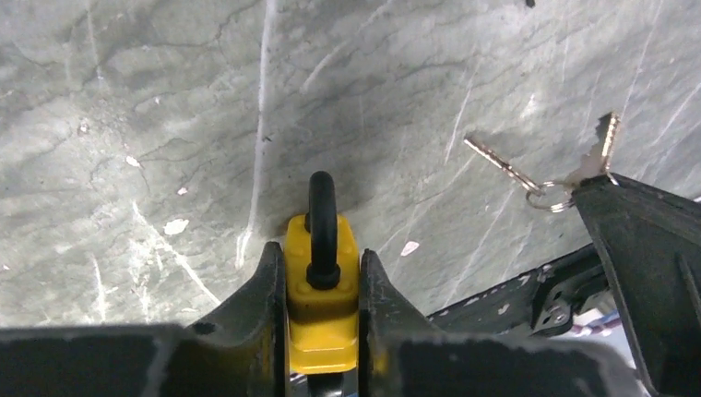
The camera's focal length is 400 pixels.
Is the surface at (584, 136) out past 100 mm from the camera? yes
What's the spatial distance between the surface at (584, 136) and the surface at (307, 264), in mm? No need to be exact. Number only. 152
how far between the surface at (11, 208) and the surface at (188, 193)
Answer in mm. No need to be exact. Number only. 47
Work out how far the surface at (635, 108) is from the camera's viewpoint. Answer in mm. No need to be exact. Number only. 191
